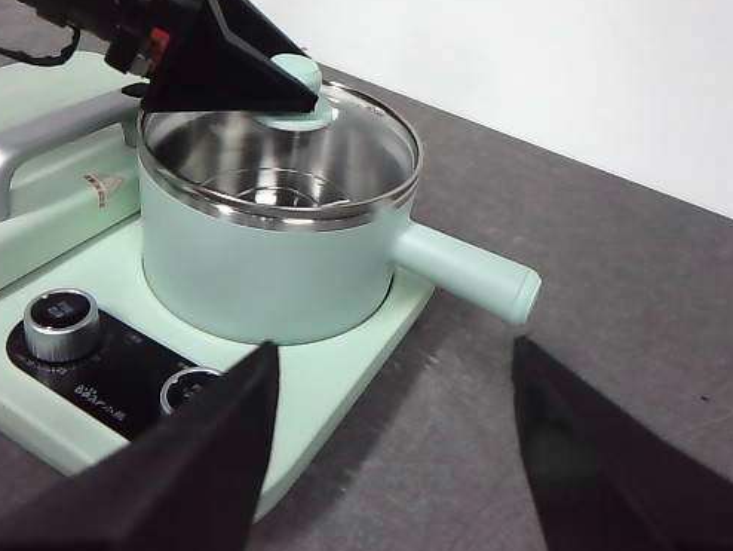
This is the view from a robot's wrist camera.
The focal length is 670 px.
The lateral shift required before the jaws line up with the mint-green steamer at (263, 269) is 66 mm left.
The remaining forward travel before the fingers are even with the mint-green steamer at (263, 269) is 194 mm.
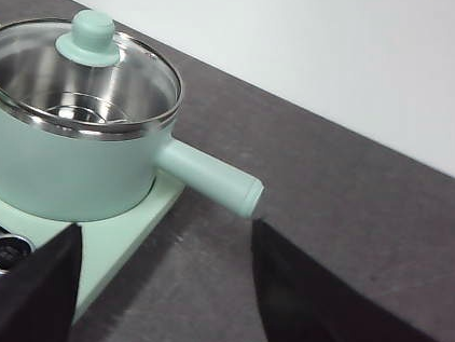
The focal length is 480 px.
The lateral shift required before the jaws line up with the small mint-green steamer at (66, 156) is 68 mm left.
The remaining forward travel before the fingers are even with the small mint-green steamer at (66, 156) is 192 mm.
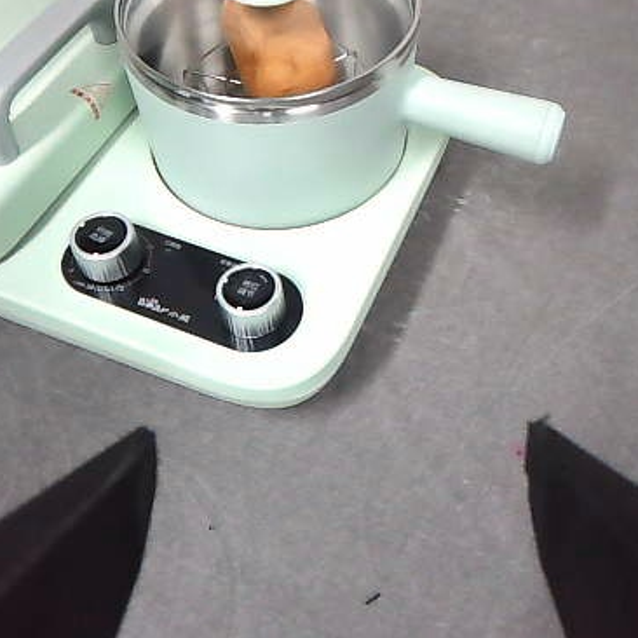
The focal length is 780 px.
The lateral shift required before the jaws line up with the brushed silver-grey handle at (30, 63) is 159 mm left.
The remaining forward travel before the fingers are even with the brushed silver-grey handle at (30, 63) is 312 mm.
